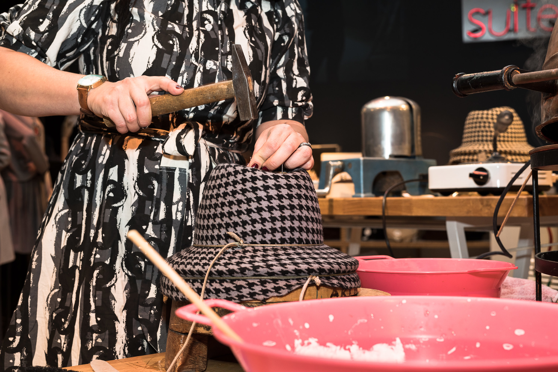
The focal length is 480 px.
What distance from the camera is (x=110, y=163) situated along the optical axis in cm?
84

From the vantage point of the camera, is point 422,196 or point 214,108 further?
point 422,196

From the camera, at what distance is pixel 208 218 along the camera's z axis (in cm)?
54

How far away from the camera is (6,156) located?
8.86 feet

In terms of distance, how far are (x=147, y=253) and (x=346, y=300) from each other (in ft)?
0.51

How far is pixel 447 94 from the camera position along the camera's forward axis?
434 cm

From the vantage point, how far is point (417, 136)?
2.08m

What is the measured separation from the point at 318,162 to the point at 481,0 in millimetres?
2209

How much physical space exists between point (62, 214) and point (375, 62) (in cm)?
426

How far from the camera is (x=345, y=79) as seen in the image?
481cm

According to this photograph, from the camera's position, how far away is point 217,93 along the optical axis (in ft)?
2.23

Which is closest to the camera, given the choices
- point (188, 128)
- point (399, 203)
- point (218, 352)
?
point (218, 352)

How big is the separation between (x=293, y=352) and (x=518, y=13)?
4.54 meters

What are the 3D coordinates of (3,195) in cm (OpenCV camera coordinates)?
(-151, 5, 263)

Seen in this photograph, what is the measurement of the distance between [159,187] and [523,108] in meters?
3.94

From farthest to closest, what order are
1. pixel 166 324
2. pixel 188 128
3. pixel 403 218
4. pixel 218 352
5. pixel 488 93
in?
pixel 488 93 > pixel 403 218 > pixel 188 128 > pixel 166 324 > pixel 218 352

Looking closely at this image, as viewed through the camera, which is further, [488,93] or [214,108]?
[488,93]

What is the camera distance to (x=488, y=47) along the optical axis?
417 centimetres

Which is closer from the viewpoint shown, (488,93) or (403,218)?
(403,218)

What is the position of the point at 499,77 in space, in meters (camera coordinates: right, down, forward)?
(0.27, -0.13, 0.58)

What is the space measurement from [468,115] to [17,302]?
3548 millimetres

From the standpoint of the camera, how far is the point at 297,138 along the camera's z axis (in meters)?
0.68

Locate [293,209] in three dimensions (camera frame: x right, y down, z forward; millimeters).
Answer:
(16, 25, 524)
